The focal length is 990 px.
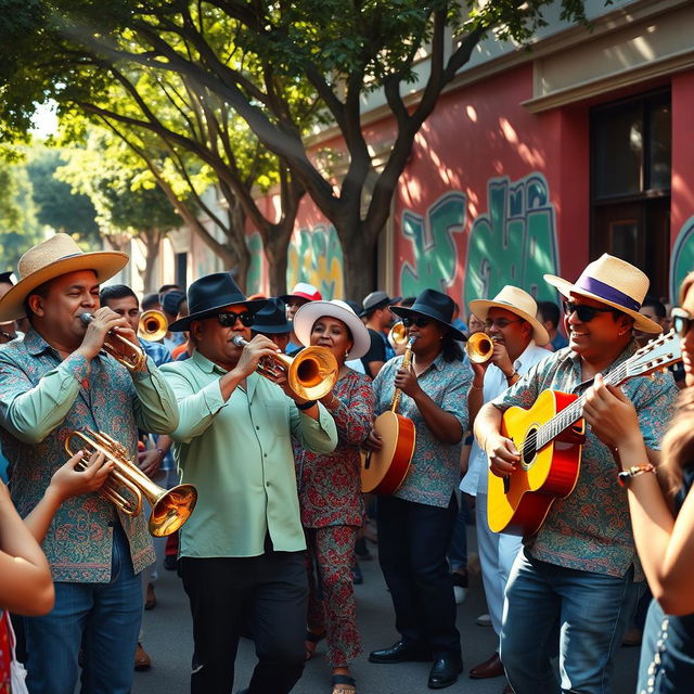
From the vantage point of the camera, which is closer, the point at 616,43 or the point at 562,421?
the point at 562,421

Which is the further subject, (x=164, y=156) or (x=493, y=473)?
(x=164, y=156)

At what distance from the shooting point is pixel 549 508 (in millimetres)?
3924

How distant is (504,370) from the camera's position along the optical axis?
19.3 feet

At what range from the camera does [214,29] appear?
15531 millimetres

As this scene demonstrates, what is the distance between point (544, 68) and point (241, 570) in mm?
9477

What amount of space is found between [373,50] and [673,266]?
3.90 metres

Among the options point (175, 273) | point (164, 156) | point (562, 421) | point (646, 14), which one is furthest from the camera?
point (175, 273)

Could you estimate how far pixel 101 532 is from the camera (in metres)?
3.77

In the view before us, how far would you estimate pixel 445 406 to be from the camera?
5.84 metres

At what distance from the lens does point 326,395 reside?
4.80 metres

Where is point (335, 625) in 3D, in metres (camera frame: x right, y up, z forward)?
(-0.06, -1.57, 5.60)

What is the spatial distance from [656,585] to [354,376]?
11.4 feet

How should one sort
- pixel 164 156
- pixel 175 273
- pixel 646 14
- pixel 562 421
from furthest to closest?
1. pixel 175 273
2. pixel 164 156
3. pixel 646 14
4. pixel 562 421

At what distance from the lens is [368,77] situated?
47.7 ft

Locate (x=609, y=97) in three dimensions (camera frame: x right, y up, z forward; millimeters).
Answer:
(3006, 2857, 11328)

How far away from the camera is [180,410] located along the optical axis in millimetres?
4148

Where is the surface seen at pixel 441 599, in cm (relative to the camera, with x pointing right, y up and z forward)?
(55, -146, 575)

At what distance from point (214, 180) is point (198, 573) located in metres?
16.5

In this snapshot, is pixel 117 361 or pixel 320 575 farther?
pixel 320 575

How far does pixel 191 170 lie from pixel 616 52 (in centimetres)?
1492

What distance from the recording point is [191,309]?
4.57 m

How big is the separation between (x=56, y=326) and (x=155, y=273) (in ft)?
108
